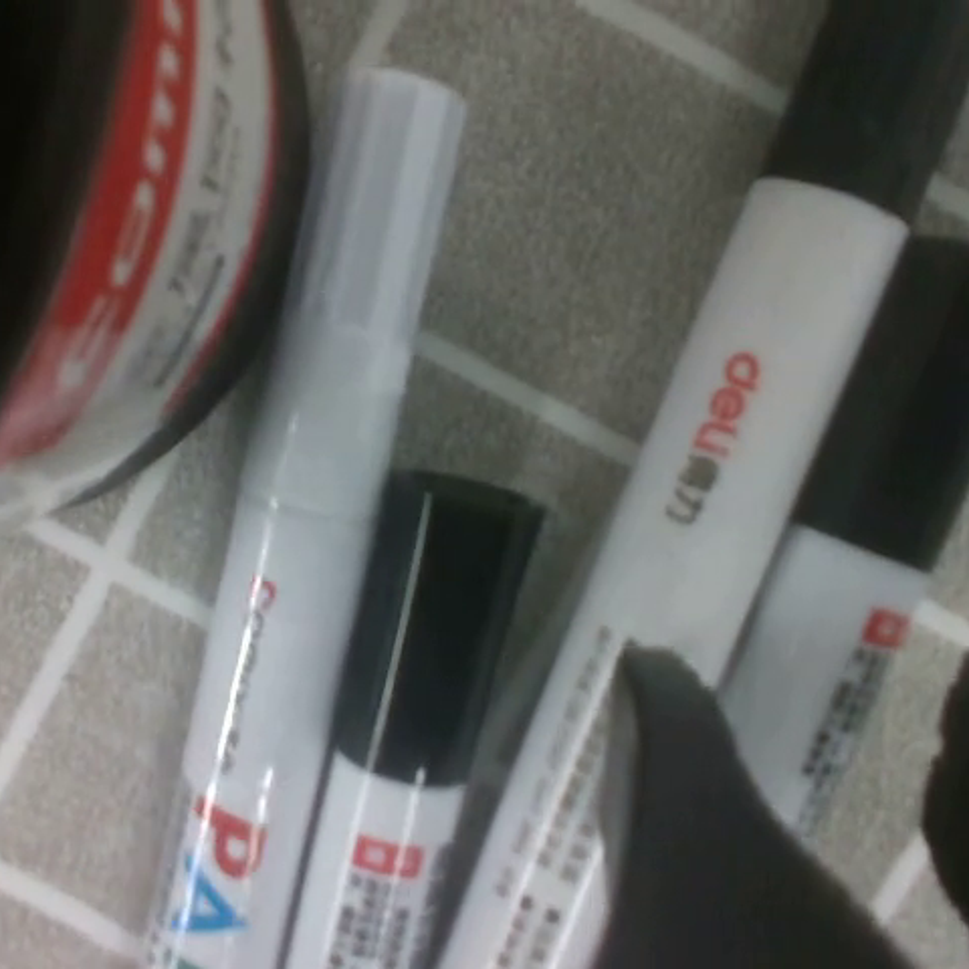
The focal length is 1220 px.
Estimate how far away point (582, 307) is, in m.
0.128
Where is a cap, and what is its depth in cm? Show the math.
Location: (453, 540)
Opposite edges: (389, 778), (470, 484)
Span in the image = sqrt((470 - 389)^2 + (778 - 484)^2) = 305 px
True span: about 3.1 cm
Depth = focal length * true span / span in the image = 1220 * 3.1 / 305 = 12.4 cm
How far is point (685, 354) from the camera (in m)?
0.122
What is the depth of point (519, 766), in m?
0.128
